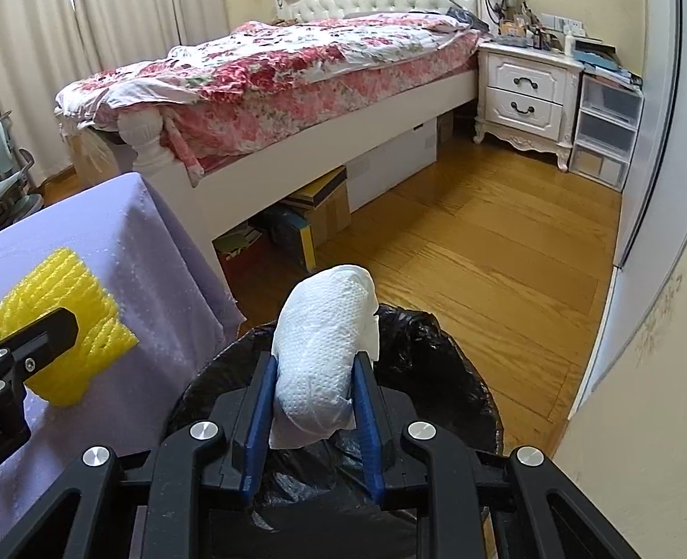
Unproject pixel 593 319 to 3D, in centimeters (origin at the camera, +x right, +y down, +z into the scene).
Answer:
(73.2, 11.7, 85.5)

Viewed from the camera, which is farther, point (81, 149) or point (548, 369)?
point (81, 149)

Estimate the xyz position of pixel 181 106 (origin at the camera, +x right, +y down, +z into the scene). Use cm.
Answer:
(-31.7, -34.7, 60.3)

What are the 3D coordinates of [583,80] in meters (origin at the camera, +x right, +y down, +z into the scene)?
(1.124, -0.893, 1.178)

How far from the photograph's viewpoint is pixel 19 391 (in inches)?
3.24

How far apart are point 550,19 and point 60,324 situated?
7.467ft

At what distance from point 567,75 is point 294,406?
178.9 centimetres

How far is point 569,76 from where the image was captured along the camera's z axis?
3.914 feet

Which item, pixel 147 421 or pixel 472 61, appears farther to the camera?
pixel 472 61

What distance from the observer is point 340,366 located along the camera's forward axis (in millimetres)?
108

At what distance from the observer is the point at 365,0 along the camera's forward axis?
6.191 ft

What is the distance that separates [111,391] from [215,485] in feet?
0.55

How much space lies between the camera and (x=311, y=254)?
1077 mm

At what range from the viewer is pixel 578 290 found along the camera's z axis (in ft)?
3.09

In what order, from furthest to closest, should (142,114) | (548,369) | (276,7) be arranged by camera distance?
(276,7) → (548,369) → (142,114)

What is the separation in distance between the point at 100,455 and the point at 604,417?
1.820ft

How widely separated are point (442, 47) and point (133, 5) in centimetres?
250.8

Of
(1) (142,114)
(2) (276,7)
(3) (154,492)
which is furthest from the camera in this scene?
(2) (276,7)

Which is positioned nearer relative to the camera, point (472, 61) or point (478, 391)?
point (478, 391)

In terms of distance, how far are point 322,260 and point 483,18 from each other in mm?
1706

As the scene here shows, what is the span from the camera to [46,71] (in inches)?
63.84

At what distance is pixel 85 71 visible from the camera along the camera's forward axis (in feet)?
6.16

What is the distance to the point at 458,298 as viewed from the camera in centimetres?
97.2
